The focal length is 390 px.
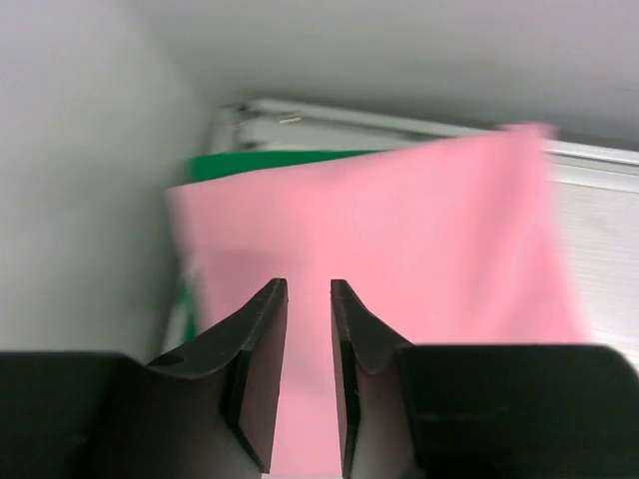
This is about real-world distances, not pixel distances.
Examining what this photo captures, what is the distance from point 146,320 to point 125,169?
13.8 centimetres

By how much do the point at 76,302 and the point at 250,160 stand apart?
0.518ft

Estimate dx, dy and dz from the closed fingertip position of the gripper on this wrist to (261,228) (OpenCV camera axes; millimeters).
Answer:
(-30, -26, 83)

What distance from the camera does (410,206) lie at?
230mm

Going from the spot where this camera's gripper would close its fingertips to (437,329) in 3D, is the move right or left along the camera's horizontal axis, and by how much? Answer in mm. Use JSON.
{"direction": "right", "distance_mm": 73}

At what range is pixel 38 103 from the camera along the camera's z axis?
0.697 ft

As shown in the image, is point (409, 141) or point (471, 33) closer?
point (471, 33)

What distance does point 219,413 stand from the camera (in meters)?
0.062

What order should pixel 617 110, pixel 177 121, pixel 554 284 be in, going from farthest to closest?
1. pixel 177 121
2. pixel 617 110
3. pixel 554 284

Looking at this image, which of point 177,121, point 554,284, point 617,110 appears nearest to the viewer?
point 554,284

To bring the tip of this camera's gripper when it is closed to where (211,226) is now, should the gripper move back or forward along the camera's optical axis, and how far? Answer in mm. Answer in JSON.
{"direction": "forward", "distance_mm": 84}

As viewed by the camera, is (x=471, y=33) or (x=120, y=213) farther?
(x=120, y=213)

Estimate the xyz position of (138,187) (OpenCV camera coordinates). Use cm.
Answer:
(-14.6, -4.6, 30.9)

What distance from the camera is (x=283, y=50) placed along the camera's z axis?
0.927ft

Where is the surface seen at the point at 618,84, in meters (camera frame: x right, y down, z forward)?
(0.192, -0.103, 0.248)

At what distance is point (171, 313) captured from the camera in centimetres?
38.1

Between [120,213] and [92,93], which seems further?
[120,213]

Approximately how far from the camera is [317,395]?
0.740 ft

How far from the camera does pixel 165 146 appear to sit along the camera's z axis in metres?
0.332

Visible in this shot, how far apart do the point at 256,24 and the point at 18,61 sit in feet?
0.460

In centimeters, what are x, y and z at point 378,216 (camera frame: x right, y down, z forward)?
(3.4, -1.7, 23.0)

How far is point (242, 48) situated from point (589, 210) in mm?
283

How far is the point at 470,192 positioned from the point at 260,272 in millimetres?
134

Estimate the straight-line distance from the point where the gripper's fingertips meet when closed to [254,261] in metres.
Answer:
0.088

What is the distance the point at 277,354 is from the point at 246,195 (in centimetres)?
12.9

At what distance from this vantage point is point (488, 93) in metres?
0.281

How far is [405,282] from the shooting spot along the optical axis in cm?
22.7
